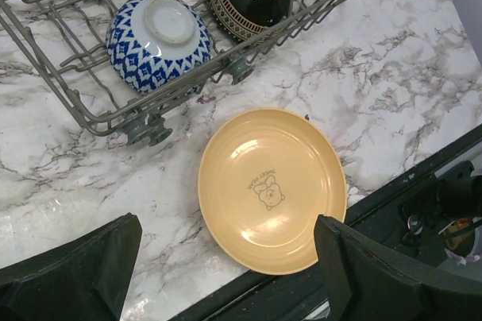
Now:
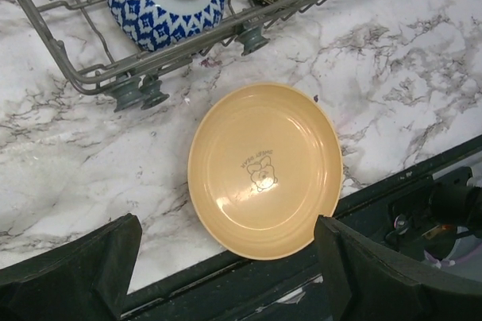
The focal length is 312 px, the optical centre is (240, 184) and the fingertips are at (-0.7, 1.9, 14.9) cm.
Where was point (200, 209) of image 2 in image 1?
[215, 233]
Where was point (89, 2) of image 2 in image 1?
[94, 63]
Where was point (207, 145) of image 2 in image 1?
[213, 172]
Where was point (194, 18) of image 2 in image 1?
[186, 61]
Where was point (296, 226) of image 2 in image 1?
[311, 238]
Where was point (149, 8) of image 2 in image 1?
[146, 58]
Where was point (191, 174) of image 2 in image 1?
[202, 200]
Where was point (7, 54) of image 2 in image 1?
[28, 116]
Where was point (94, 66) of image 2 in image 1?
[103, 114]
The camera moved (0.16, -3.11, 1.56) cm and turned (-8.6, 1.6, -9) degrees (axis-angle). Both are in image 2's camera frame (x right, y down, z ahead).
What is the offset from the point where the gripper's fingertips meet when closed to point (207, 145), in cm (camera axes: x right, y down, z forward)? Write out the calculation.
Same point in image 1: (213, 172)
Lens distortion: small
Corrected for the turn = (213, 172) rotated by (8.6, -1.6, 9) degrees = (210, 120)
Shift in y = 120 − 145 = -25 px
Pixels from centre = 120 − 184 = -64 px
Depth = (focal length × move down − pixels from centre × move ahead) ÷ shift = (312 × (-3.11) − (-64) × 1.56) ÷ (-25) = (-970.32 − (-99.84)) ÷ (-25) = -870.48 ÷ (-25) = 34.8 cm
Right of the camera = (x − centre x) × depth ÷ focal length = (207 − 240) × 34.8 ÷ 312 = -3.7 cm
Down from the camera = (y − centre y) × depth ÷ focal length = (145 − 184) × 34.8 ÷ 312 = -4.3 cm
Offset = (right, down, depth) − fingertips = (-3.7, -4.3, 34.8) − (-0.7, 1.9, 14.9) = (-3.0, -6.2, 19.9) cm
Between the fingers? no
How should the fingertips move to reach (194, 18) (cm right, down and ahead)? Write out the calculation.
Same point in image 1: (186, 61)
Lens distortion: small
Corrected for the turn = (186, 61) rotated by (8.6, -1.6, 9) degrees = (198, -6)
Shift in y = -6 − 18 = -24 px
Pixels from centre = -6 − 184 = -190 px
Depth = (focal length × move down − pixels from centre × move ahead) ÷ shift = (312 × (-3.11) − (-190) × 1.56) ÷ (-24) = (-970.32 − (-296.4)) ÷ (-24) = -673.92 ÷ (-24) = 28.1 cm
Right of the camera = (x − centre x) × depth ÷ focal length = (194 − 240) × 28.1 ÷ 312 = -4.1 cm
Down from the camera = (y − centre y) × depth ÷ focal length = (18 − 184) × 28.1 ÷ 312 = -15.0 cm
Offset = (right, down, depth) − fingertips = (-4.1, -15.0, 28.1) − (-0.7, 1.9, 14.9) = (-3.4, -16.9, 13.2) cm
Between the fingers? no
